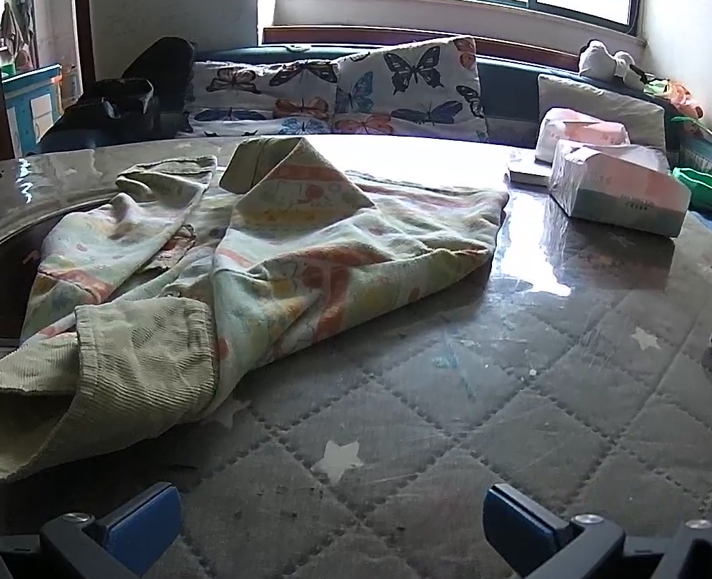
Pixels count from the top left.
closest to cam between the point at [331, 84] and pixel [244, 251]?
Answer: pixel [244, 251]
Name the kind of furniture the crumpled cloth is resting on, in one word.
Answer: Table
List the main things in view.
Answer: Patterned cloth or garment, pink and white packages, cushions, plush toy, gripper jaws
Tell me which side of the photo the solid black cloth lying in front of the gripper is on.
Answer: The cloth is pale and patterned, on the left.
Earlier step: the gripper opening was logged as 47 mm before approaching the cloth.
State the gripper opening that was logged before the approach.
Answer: The gripper opening was logged as 47 mm.
